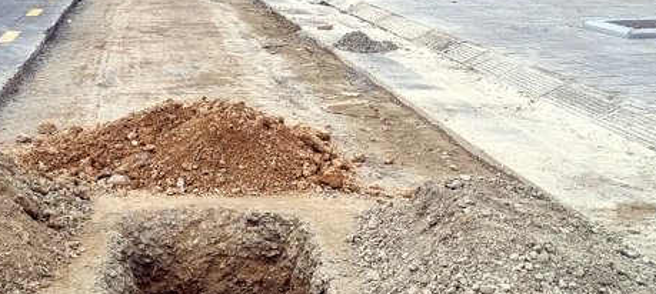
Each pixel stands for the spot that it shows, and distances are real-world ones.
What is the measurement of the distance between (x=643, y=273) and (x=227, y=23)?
1173 cm

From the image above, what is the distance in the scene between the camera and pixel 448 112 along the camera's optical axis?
905cm

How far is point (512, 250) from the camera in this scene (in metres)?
4.64

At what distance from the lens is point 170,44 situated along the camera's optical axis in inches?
517

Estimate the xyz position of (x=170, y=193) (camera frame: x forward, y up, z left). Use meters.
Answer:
(6.28, -0.29, 1.00)

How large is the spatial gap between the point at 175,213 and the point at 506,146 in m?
2.94

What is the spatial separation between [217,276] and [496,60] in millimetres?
6299

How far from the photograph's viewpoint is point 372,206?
243 inches

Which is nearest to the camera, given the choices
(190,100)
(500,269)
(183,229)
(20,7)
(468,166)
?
(500,269)

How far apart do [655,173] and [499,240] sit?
268cm

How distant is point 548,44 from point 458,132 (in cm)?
451

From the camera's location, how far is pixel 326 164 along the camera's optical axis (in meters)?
6.82

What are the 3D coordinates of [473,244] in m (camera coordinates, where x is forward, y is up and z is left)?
(4.69, -0.46, -0.68)

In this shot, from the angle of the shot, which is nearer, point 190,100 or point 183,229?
point 183,229

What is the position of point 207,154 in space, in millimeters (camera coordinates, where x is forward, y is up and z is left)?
(6599, -52, 798)

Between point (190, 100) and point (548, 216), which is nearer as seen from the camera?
point (548, 216)

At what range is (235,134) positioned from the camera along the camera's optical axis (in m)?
6.73

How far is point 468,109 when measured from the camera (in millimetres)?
9187

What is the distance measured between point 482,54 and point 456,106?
8.23 feet

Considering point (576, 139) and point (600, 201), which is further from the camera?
point (576, 139)

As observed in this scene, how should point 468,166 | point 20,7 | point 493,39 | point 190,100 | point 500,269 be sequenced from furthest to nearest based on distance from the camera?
point 20,7, point 493,39, point 190,100, point 468,166, point 500,269

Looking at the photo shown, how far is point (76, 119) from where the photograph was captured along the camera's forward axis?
852 centimetres

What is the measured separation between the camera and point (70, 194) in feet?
19.5
